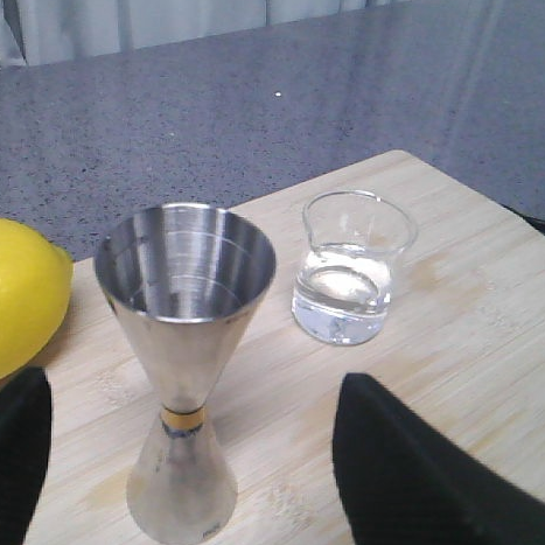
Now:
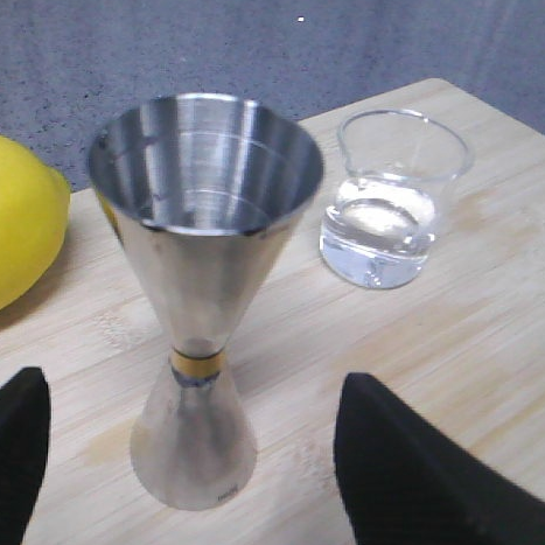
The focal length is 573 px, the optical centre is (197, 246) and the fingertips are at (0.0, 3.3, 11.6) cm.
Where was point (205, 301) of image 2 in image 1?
[188, 370]
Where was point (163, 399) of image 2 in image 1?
[155, 449]
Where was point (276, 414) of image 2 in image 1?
[253, 461]
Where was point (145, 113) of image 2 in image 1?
[138, 220]
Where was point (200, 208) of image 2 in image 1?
[183, 289]
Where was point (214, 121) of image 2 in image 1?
[193, 223]
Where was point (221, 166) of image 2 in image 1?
[199, 257]
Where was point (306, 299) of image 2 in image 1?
[280, 356]
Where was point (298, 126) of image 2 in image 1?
[260, 227]
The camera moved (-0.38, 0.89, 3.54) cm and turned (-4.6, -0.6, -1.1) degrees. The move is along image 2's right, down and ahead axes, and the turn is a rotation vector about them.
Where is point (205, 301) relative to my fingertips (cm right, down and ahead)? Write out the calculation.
Match in image 1: (188, 370)
Lens distortion: small
With the camera's turn undone = (188, 370) rotated by (4.6, 0.6, 1.1) degrees = (192, 322)
Parallax in y = 322 - 301 = 21 px
Pixels from centre = 322 - 246 = 76 px
Depth = (focal length · move down - pixels from centre · move ahead) / parallax = (573 · 0.89 - 76 · 3.54) / 21 = (509.97 - 269.04) / 21 = 240.93 / 21 = 11.5 cm
Right of the camera = (x - centre x) · depth / focal length = (205 - 197) · 11.5 / 573 = 0.2 cm
Down from the camera = (y - centre y) · depth / focal length = (301 - 246) · 11.5 / 573 = 1.1 cm
Offset = (right, down, depth) - fingertips = (0.2, 1.1, 11.5) - (0.0, 3.3, 11.6) = (0.2, -2.2, -0.1) cm
Between the fingers? no
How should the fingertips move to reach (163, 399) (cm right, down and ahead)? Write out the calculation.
Match in image 1: (155, 449)
Lens distortion: small
With the camera's turn undone = (155, 449) rotated by (4.6, 0.6, 1.1) degrees = (159, 398)
Parallax in x = 159 - 163 = -4 px, too small to triangulate
Depth by eye ≈ 17.3 cm
Right of the camera = (x - centre x) · depth / focal length = (163 - 197) · 17.3 / 573 = -1.0 cm
Down from the camera = (y - centre y) · depth / focal length = (399 - 246) · 17.3 / 573 = 4.6 cm
Offset = (right, down, depth) - fingertips = (-1.0, 4.6, 17.3) - (0.0, 3.3, 11.6) = (-1.0, 1.3, 5.7) cm
Between the fingers? no
